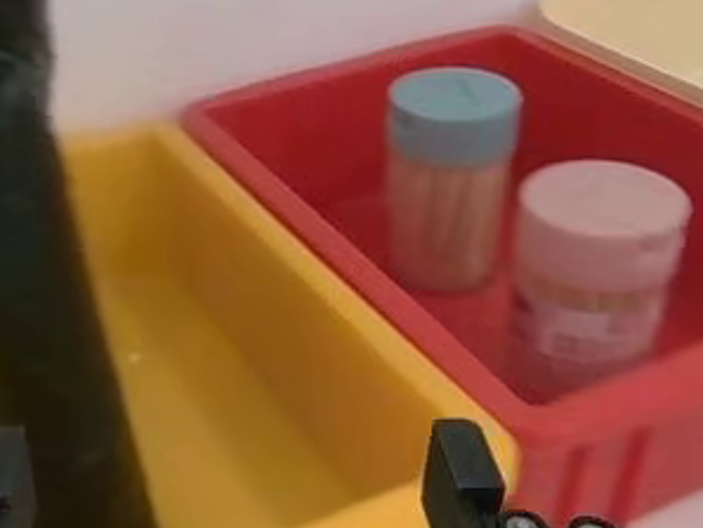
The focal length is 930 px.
Prompt: I want to know how far the surface at (541, 220) is from the camera.
A. 33.5 inches
B. 12.3 inches
C. 20.3 inches
Response: B

Prompt: I want to know how far the surface at (482, 83) is from the camera.
A. 33.3 inches
B. 15.7 inches
Response: B

Prompt: I want to know how far the surface at (133, 156) is from the camera.
A. 15.9 inches
B. 146.9 inches
C. 69.9 inches
D. 33.3 inches
Response: A

Prompt: I want to know how far the surface at (300, 111) is from the camera.
A. 18.2 inches
B. 35.6 inches
Response: A

